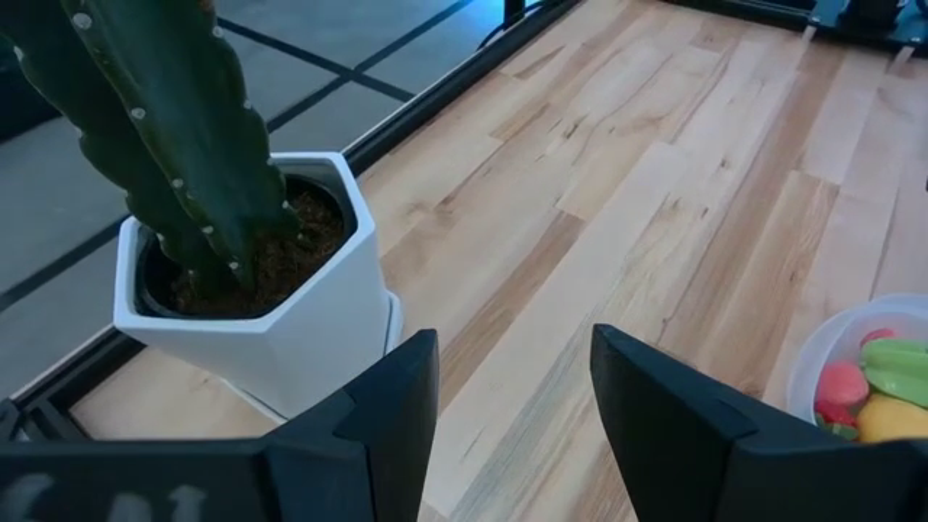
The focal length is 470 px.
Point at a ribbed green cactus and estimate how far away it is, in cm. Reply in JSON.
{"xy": [166, 118], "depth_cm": 17.0}
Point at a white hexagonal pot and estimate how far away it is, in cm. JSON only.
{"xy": [287, 354], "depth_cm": 23.7}
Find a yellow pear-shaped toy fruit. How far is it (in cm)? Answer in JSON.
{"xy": [891, 418], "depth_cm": 28.1}
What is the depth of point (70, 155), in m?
1.92
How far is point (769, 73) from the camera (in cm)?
58.6
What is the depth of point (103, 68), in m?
0.15
